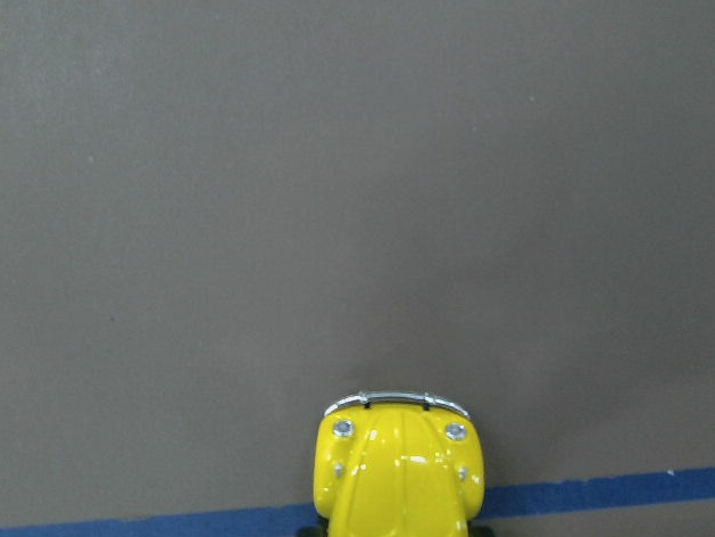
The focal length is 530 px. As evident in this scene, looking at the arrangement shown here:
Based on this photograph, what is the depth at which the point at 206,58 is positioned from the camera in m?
0.172

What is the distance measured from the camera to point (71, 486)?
6.63 inches

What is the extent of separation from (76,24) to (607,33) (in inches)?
6.85

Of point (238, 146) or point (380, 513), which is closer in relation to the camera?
point (380, 513)

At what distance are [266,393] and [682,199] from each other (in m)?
0.149

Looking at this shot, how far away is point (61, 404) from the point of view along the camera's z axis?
169mm

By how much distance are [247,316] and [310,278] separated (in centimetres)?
2.4

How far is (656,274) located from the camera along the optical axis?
0.171 meters

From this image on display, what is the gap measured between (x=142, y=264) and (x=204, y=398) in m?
0.048

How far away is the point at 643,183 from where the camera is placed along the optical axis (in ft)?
0.565

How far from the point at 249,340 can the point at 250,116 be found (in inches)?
2.86

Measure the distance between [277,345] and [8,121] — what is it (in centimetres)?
11.4

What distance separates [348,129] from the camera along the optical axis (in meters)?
0.172

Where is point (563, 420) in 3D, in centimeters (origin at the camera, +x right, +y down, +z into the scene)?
(6.6, 4.9, 17.0)

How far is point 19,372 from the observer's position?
0.555ft

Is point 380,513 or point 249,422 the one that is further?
point 249,422

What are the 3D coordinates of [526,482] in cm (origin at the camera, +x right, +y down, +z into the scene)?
(5.4, 6.9, 16.9)

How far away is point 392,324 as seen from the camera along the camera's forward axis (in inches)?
6.71

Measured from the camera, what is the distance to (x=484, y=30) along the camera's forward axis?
0.173 metres

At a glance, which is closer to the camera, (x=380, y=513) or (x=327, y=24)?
(x=380, y=513)

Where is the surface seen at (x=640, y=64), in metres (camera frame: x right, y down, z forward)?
(0.093, -0.067, 0.173)
